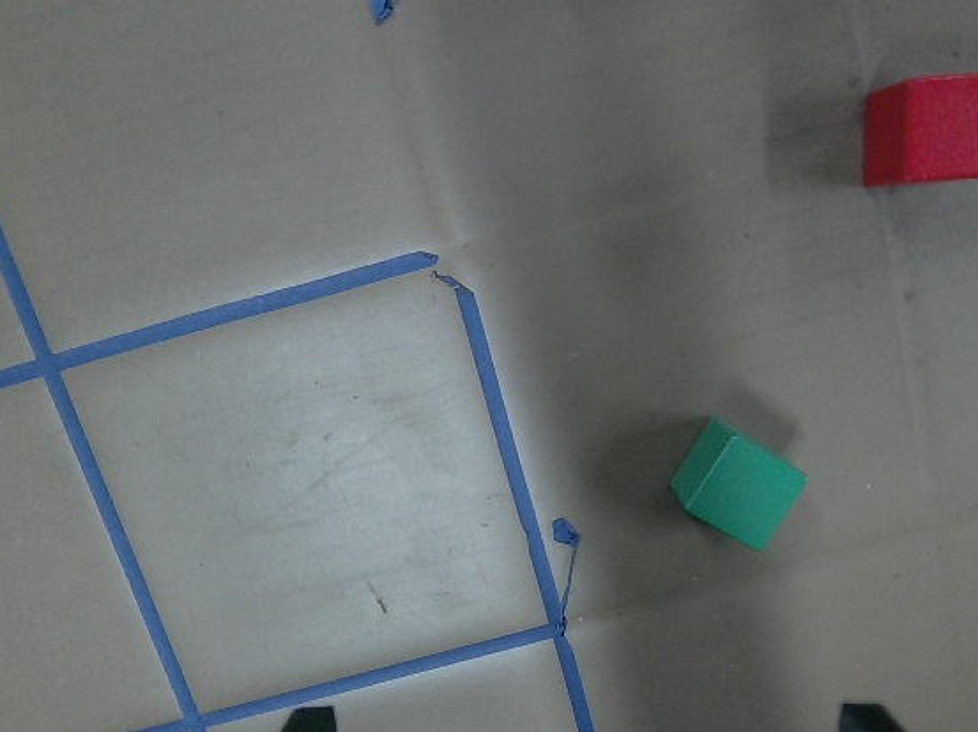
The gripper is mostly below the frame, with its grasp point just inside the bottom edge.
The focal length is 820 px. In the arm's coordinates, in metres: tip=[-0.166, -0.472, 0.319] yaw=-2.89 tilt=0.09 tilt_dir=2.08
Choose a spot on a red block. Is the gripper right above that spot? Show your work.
Red block: at (932, 128)
Spot straight below the gripper: (542, 418)
Gap right in the picture: about 0.191 m
Gap up in the picture: about 0.149 m
Picture right, in the arm's axes = (cos(yaw), sin(yaw)) = (cos(-2.89), sin(-2.89)) = (-0.969, -0.249)
Picture up, in the arm's axes = (-sin(yaw), cos(yaw)) = (0.249, -0.969)
Move = gap right * picture right + gap up * picture up = 0.191 * (-0.969, -0.249) + 0.149 * (0.249, -0.969) = (-0.148, -0.192) m
Target = tip + move = (-0.166, -0.472) + (-0.148, -0.192) = (-0.314, -0.664) m
Distance to move = sqrt((-0.148)^2 + (-0.192)^2) = 0.242 m
Lined up (within 0.02 m)? 0.242 >= 0.02, so no
